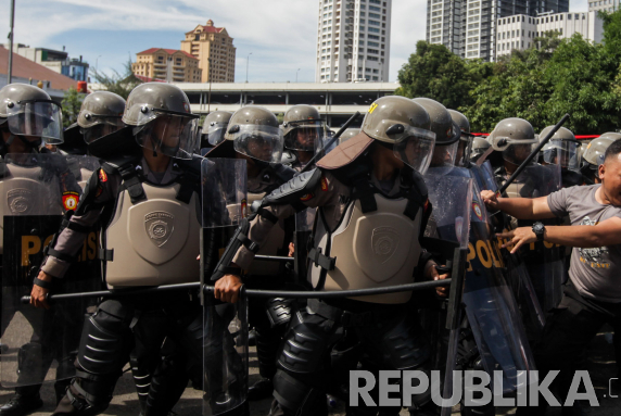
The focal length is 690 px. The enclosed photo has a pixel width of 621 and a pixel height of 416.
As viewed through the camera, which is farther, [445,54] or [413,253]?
[445,54]

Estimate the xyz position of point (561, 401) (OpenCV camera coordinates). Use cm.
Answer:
(177, 136, 488)

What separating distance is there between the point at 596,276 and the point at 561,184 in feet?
4.32

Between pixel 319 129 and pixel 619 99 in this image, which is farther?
pixel 619 99

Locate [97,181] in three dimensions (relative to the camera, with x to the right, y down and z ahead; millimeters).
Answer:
(-1055, -129, 3406)

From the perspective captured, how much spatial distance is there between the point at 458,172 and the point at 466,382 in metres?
1.22

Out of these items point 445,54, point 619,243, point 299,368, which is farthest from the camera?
point 445,54

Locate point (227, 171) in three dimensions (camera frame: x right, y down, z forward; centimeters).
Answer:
(-41, -18, 339)

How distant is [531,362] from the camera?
3.46m

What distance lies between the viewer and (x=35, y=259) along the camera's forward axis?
3.76 m

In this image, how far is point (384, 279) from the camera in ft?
10.5

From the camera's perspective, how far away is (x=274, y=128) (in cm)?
487

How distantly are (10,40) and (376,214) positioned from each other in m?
17.0

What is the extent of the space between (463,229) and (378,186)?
1.51 ft

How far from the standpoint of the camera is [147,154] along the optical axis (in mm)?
3514

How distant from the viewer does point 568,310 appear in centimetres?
438

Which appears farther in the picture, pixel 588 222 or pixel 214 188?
pixel 588 222

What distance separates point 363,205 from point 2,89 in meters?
2.55

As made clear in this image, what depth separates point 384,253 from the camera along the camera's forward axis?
3197 mm

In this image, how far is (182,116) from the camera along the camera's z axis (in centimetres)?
361

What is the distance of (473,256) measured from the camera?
3364 mm

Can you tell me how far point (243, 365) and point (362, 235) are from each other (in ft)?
3.01

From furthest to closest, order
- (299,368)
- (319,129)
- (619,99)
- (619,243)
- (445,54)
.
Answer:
(445,54)
(619,99)
(319,129)
(619,243)
(299,368)
